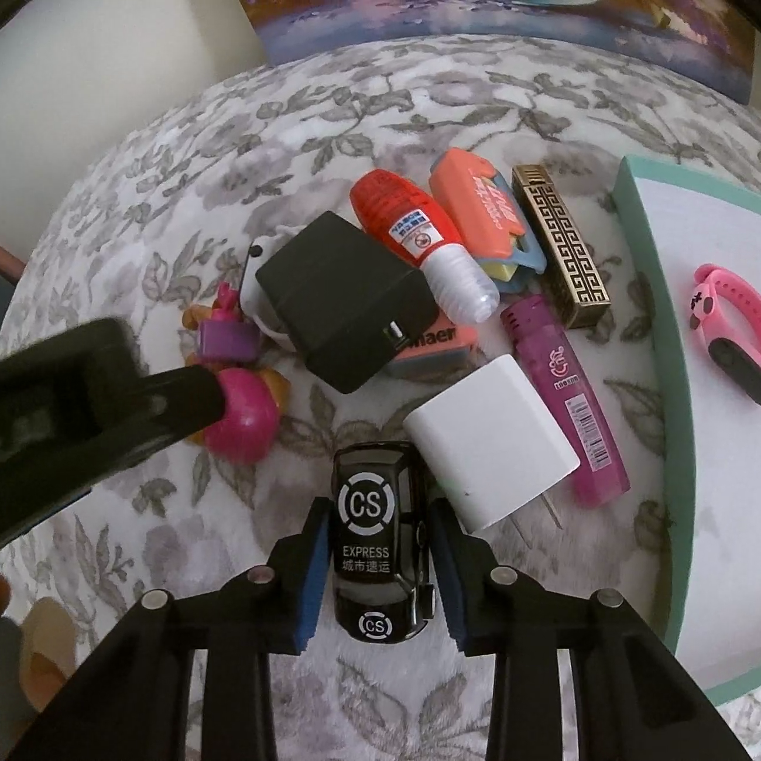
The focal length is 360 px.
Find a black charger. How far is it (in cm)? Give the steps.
Position in the image: (349, 305)
Opposite edges: (291, 341), (394, 255)
Span in the image = √((394 − 291)² + (341 − 255)²) = 134 px
True span ≈ 3.9 cm
Distance = focal length × true span ÷ span in the image = 360 × 3.9 ÷ 134 = 10.5 cm
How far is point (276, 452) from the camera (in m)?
0.15
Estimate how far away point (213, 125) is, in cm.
25.5
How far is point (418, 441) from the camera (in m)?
0.11
